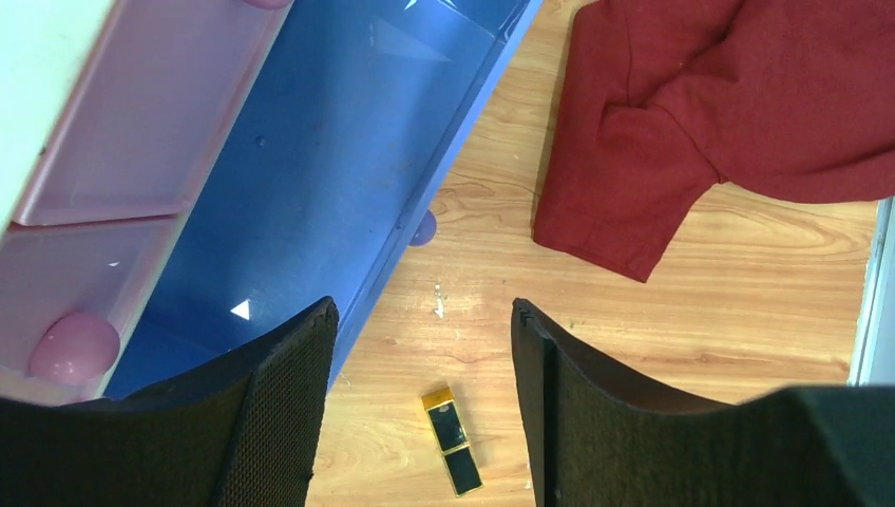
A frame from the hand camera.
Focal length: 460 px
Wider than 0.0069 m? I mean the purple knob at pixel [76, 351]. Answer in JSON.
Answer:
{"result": true}
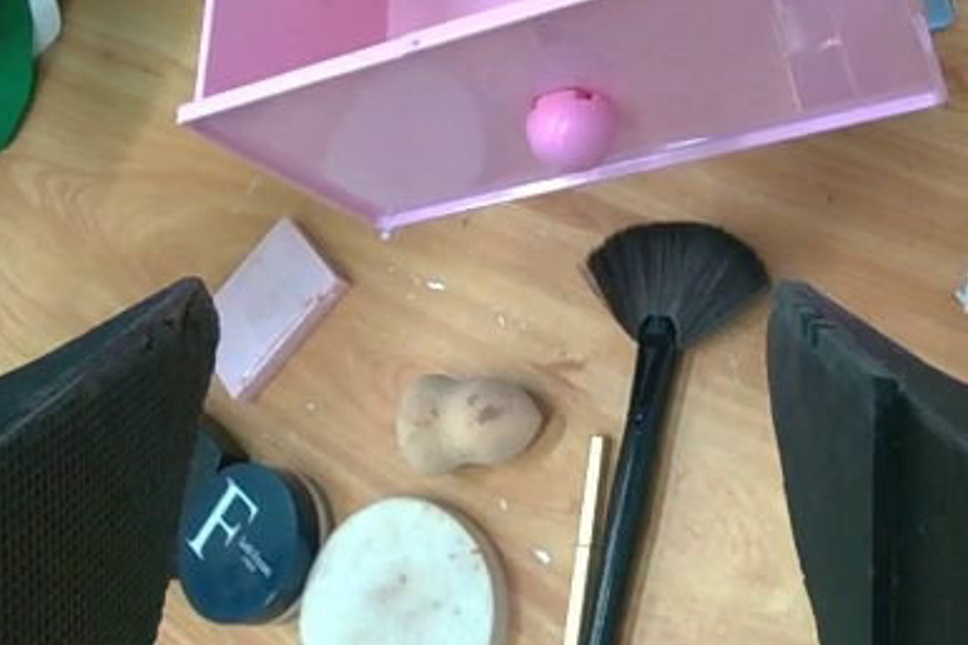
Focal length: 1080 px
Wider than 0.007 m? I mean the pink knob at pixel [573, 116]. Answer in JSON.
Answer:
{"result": true}
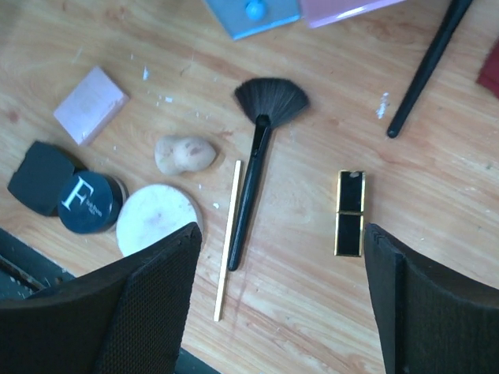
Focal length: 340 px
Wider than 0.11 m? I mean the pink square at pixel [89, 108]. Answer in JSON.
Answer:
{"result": false}
